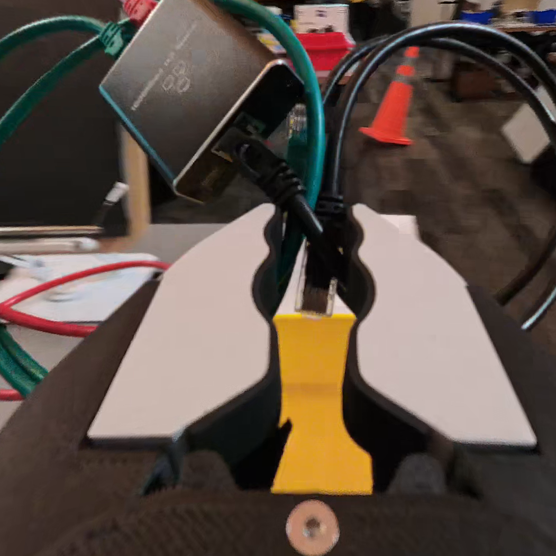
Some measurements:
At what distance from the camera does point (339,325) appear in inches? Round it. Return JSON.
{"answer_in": 18}
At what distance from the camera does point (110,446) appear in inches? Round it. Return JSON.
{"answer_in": 3}
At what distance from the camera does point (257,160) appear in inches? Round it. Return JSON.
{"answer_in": 5}
